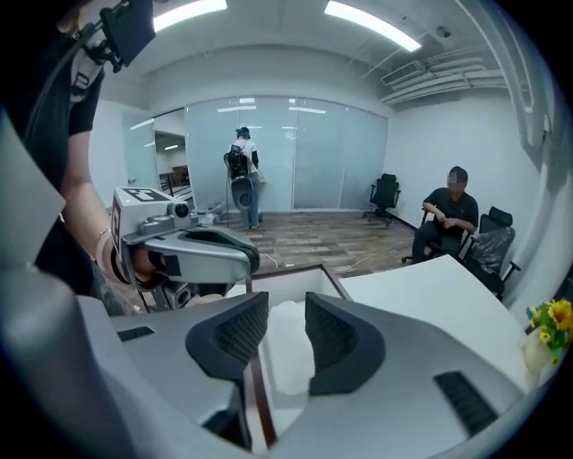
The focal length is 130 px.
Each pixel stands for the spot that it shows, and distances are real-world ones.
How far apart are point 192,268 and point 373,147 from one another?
147.57 inches

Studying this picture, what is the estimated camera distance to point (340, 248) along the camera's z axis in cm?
179.5

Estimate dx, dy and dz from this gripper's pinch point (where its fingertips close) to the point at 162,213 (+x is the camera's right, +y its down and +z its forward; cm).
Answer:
(-15.5, -7.1, 3.4)

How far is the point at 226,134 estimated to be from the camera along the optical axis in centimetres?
225.3

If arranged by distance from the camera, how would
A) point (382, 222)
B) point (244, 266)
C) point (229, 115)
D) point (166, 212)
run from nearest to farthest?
point (244, 266), point (166, 212), point (229, 115), point (382, 222)

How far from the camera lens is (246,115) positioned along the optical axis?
7.001ft

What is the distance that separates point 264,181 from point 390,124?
3293 millimetres

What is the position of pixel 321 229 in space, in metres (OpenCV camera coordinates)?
(0.619, 0.038, 2.294)

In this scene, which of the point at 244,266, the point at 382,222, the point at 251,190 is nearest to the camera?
the point at 244,266

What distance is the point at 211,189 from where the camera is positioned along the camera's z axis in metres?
2.682

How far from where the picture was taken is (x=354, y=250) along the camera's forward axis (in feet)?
5.759

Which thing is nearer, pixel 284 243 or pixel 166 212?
pixel 166 212

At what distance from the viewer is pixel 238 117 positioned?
2136mm

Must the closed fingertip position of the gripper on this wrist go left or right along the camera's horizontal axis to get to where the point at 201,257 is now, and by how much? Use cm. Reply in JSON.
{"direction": "left", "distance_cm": 6.0}

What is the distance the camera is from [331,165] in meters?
2.702

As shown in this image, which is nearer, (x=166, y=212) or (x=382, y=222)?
(x=166, y=212)

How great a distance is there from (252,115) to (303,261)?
278.9 cm

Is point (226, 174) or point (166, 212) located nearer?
point (166, 212)

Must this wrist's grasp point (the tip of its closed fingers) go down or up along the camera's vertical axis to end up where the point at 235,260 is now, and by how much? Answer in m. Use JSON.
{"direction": "up", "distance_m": 0.028}

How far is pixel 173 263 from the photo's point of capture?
9.6cm

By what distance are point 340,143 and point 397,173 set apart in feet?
4.910

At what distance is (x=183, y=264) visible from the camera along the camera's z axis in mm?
96

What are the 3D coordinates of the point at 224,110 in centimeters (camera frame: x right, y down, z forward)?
(-122.0, -230.8, 202.9)

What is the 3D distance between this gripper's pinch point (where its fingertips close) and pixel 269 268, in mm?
1402

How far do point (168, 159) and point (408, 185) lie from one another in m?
7.575

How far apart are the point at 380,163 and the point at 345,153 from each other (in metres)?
1.009

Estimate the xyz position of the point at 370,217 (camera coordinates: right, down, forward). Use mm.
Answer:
(1930, -238, 2808)
